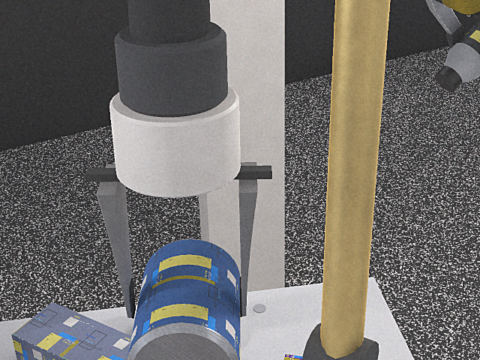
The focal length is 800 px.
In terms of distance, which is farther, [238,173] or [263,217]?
[263,217]

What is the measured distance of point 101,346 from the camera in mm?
958

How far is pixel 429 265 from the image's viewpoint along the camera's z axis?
2.486 metres

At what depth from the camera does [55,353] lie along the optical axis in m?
0.950

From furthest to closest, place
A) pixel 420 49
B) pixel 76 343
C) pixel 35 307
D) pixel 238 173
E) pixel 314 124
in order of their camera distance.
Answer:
pixel 420 49 > pixel 314 124 > pixel 35 307 > pixel 76 343 > pixel 238 173

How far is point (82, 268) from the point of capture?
8.288 ft

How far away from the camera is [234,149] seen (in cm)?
48.5

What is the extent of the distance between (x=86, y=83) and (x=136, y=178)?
2.871 metres

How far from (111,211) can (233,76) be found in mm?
1512

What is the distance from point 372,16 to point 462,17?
3658 mm

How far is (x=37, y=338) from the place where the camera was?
97.4 centimetres

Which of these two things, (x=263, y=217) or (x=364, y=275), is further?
(x=263, y=217)

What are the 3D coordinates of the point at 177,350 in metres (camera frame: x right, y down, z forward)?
(-0.040, 0.108, 0.507)

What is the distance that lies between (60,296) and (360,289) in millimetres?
1825

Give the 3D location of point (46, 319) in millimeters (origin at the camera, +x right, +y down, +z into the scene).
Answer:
(-244, 176, 1003)

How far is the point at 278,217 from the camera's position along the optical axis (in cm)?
221.8

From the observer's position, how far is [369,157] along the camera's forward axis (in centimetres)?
65.3
